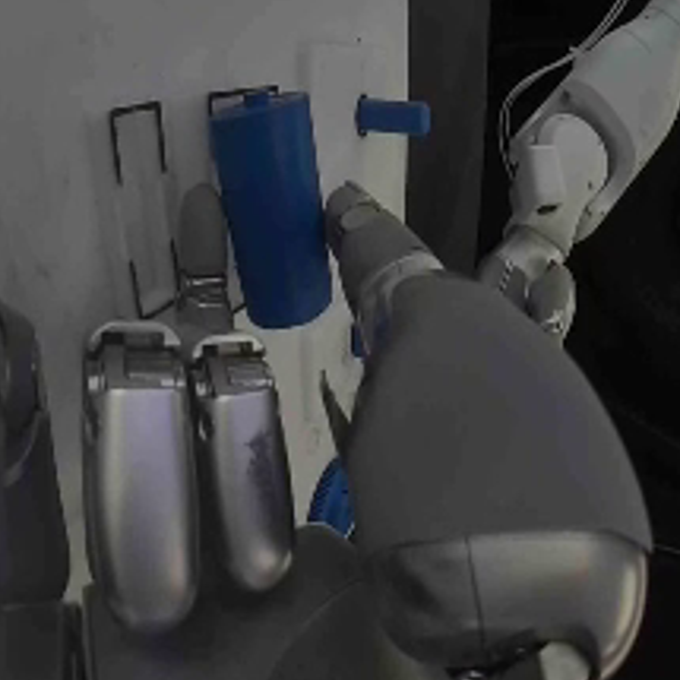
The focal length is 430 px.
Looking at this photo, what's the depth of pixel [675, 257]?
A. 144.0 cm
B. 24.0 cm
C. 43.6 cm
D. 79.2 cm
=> D. 79.2 cm
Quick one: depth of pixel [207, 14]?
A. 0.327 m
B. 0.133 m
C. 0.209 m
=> B. 0.133 m
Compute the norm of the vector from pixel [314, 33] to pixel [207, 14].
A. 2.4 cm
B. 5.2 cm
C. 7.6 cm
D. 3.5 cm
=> C. 7.6 cm
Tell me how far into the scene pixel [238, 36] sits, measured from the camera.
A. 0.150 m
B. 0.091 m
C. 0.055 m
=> A. 0.150 m
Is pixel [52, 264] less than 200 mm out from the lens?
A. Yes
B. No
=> A. Yes
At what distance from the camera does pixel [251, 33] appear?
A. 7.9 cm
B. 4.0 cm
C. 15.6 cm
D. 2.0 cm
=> C. 15.6 cm
